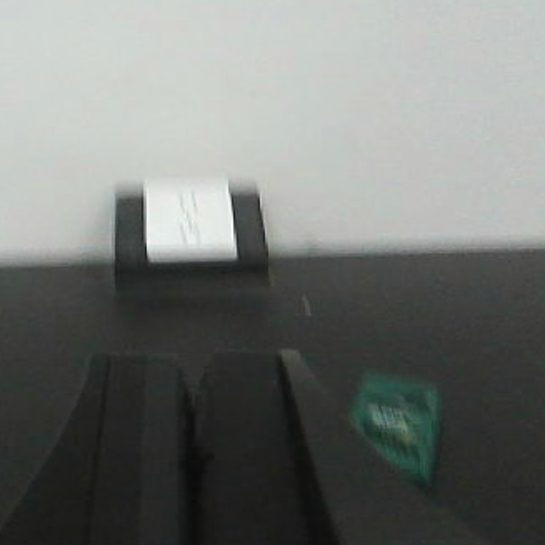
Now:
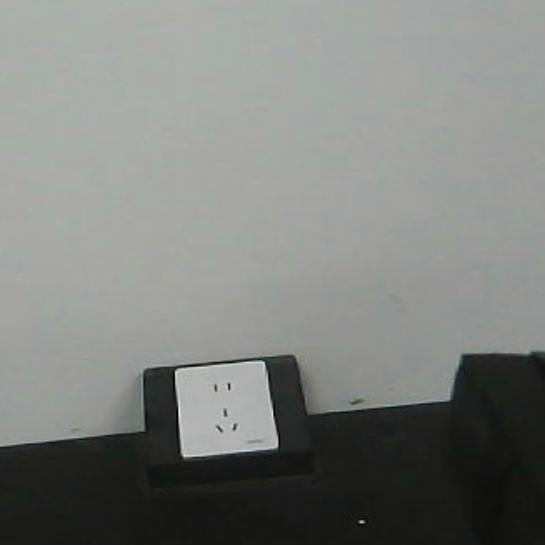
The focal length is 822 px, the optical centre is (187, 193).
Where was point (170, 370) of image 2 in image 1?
[141, 193]
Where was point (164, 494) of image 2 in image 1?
[127, 289]
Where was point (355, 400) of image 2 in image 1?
[310, 241]
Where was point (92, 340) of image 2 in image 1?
[71, 161]
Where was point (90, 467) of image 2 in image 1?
[60, 273]
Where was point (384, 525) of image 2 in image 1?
[327, 309]
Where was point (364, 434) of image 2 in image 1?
[315, 262]
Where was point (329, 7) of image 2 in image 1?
out of view
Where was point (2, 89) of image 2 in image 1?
out of view
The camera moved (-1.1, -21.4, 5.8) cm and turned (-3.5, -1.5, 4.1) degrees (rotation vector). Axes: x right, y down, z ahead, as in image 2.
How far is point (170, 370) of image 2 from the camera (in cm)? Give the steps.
In image 1: (141, 193)
Lens distortion: small
Corrected for the turn = (141, 193) rotated by (3.5, 1.5, -4.1) degrees = (161, 145)
Disparity in y = 145 - 370 = -225 px
Pixels from centre = 145 - 193 = -48 px
Depth = (focal length × move down - pixels from centre × move ahead) / disparity = (822 × (-21.4) - (-48) × 5.8) / (-225) = (-17590.8 - (-278.4)) / (-225) = -17312.4 / (-225) = 76.9 cm
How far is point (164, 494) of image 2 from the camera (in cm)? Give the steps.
In image 1: (127, 289)
Lens distortion: small
Corrected for the turn = (127, 289) rotated by (3.5, 1.5, -4.1) degrees = (154, 242)
Disparity in y = 242 - 494 = -252 px
Pixels from centre = 242 - 193 = 49 px
Depth = (focal length × move down - pixels from centre × move ahead) / disparity = (822 × (-21.4) - 49 × 5.8) / (-252) = (-17590.8 - 284.2) / (-252) = -17875 / (-252) = 70.9 cm
